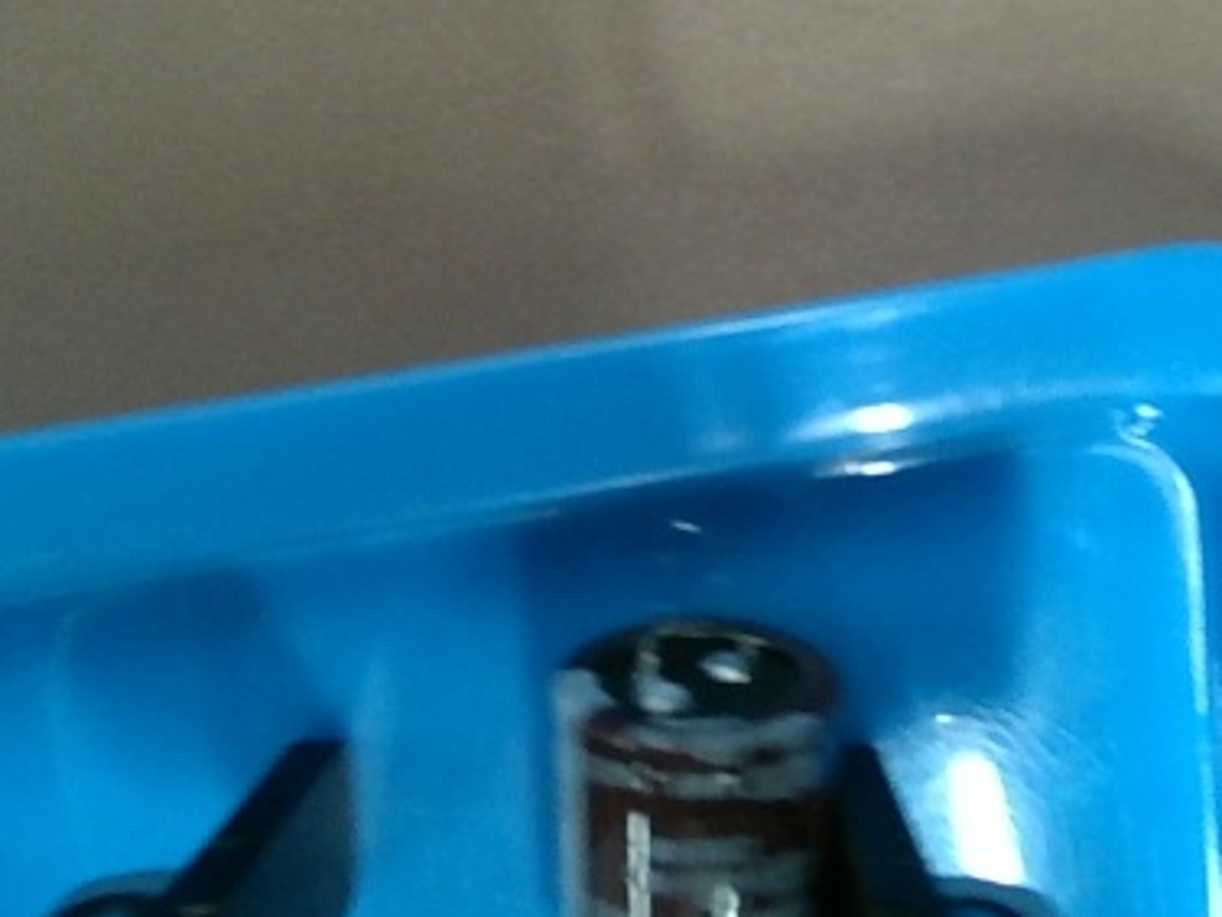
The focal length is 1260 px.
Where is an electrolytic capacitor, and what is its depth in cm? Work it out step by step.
Location: (703, 895)
Edge pixels: (563, 876), (820, 876)
Size in pixels = 820 - 563 = 257 px
Physical size: about 2.6 cm
Depth = focal length * physical size / size in pixels = 1260 * 2.6 / 257 = 12.7 cm
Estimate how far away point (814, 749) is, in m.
0.12
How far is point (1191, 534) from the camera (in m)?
0.14
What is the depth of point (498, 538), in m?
0.14
